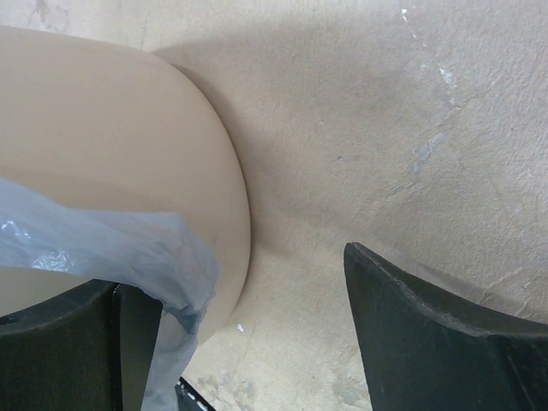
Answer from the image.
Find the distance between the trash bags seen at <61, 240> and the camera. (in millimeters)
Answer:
97 mm
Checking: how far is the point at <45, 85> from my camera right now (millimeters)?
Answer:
129 mm
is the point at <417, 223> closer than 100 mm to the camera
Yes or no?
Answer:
No
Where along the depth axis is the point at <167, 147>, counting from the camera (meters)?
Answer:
0.160 m
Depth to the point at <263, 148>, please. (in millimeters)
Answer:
197 mm
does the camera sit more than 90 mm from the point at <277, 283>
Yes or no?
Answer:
Yes
